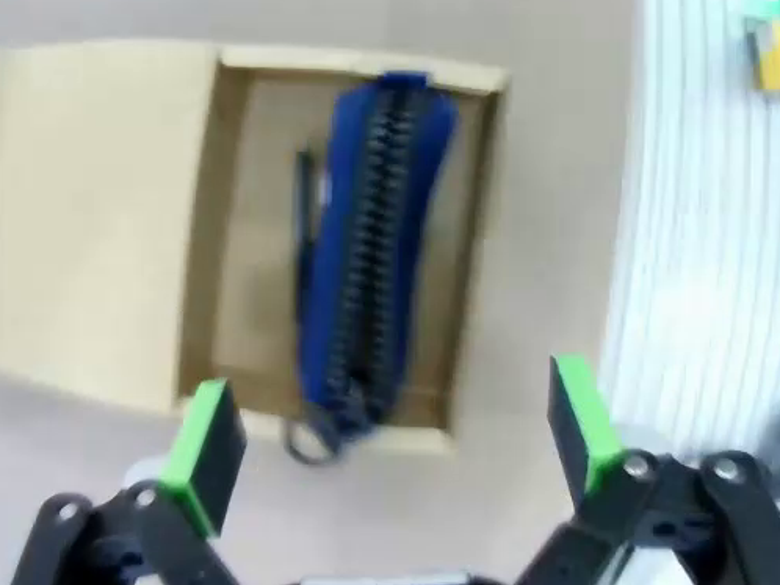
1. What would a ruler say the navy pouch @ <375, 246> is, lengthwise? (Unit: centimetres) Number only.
21.9
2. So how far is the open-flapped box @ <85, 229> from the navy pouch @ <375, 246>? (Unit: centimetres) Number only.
19.3
